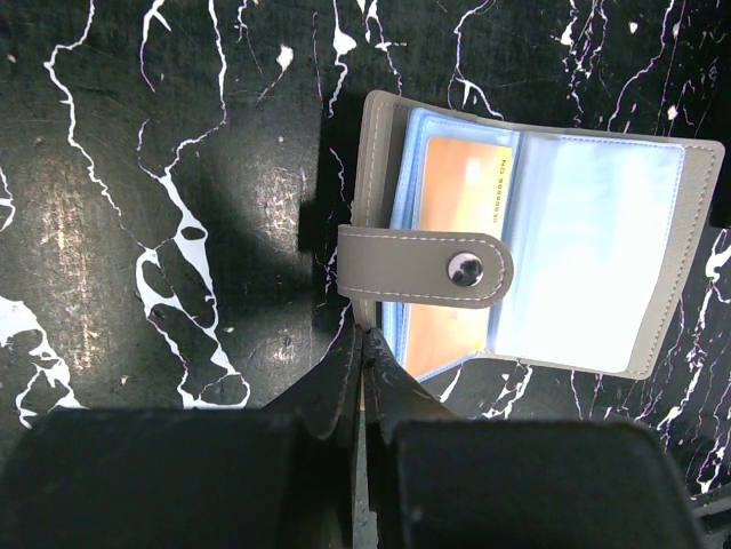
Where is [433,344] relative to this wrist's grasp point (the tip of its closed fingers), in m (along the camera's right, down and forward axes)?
(0.027, 0.006, 0.020)

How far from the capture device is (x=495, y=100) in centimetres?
17.8

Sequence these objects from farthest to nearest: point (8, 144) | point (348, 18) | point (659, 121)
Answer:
point (659, 121) → point (348, 18) → point (8, 144)

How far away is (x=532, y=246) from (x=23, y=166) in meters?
0.177

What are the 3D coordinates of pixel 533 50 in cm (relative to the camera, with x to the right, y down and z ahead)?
(6.7, -9.2, 17.8)

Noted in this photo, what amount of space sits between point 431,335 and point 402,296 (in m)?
0.043

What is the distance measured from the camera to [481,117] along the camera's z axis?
17.7 centimetres

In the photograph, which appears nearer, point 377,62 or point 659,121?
point 377,62

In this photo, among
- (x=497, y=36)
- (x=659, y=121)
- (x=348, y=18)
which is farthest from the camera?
(x=659, y=121)

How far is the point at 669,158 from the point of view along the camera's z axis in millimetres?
166

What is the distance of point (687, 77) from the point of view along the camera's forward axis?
0.212m

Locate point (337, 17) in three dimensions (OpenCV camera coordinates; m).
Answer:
(-0.010, -0.087, 0.148)

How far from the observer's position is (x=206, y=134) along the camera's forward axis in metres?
0.143

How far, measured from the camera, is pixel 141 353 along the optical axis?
155mm

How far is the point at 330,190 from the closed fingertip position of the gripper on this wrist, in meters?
0.055

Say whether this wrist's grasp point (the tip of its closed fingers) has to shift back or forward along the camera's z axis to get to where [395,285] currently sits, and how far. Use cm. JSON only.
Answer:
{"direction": "back", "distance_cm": 2.0}

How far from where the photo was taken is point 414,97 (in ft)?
0.543

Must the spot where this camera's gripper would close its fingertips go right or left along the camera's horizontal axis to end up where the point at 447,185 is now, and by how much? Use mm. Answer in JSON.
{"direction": "right", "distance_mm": 29}

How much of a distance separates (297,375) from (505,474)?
0.155 meters

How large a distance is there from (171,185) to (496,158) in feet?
0.381

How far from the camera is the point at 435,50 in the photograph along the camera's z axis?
0.537 ft

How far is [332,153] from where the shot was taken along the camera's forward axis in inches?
6.31

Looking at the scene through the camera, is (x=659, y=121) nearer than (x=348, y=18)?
No

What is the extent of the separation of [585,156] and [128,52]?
0.161 metres

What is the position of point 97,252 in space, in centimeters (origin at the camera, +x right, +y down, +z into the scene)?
(-8.6, -0.8, 14.1)

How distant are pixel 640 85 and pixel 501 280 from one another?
0.150 m
